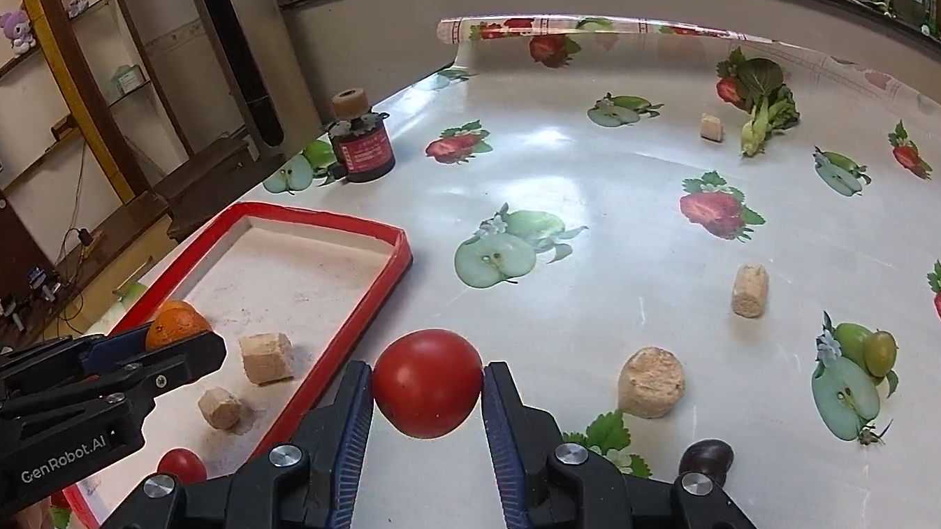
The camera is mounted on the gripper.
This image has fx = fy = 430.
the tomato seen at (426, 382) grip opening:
3.1 centimetres.
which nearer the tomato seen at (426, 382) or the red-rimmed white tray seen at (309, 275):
The tomato.
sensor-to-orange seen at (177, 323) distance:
17.2 centimetres.
